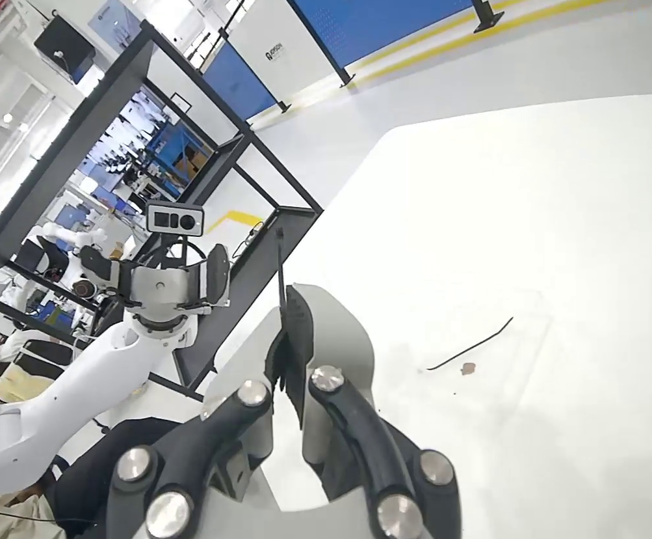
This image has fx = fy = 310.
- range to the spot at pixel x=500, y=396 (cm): 27
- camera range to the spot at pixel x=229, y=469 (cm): 7
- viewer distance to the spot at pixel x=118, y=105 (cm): 72
